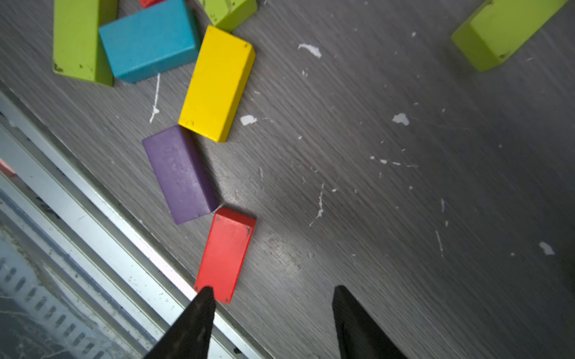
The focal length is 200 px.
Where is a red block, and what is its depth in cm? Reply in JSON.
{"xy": [232, 226], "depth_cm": 14.0}
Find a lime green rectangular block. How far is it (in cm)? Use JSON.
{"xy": [228, 13], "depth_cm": 12.1}
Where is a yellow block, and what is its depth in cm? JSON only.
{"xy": [226, 57], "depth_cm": 12.4}
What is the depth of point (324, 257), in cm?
15.3
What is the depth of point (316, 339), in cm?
16.4
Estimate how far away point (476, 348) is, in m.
0.153
